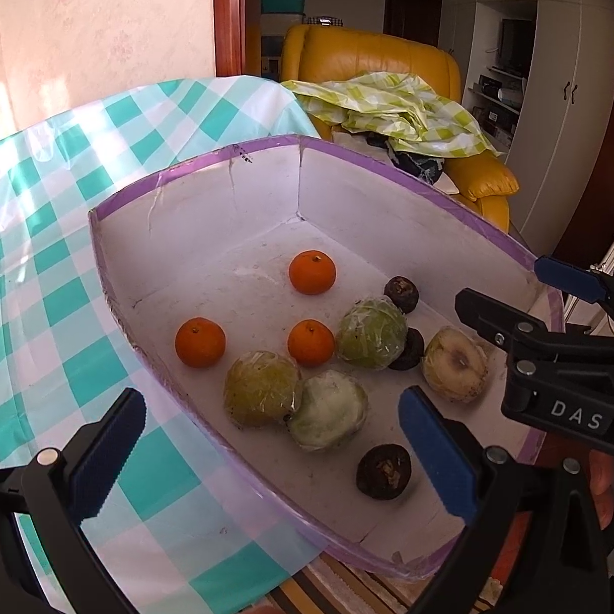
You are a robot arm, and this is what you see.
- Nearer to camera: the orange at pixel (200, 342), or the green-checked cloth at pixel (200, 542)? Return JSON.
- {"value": "green-checked cloth"}
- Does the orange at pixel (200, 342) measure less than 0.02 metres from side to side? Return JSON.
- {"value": false}
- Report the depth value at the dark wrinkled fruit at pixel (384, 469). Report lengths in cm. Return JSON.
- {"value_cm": 17.5}
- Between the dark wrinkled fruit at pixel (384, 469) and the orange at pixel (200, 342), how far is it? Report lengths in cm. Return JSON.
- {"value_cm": 16.5}
